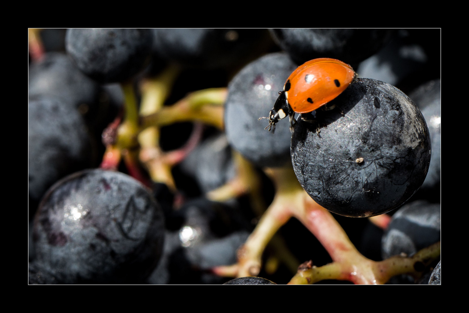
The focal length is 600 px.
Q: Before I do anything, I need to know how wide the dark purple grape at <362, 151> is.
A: 0.5 inches
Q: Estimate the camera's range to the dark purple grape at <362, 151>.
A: 2.1 inches
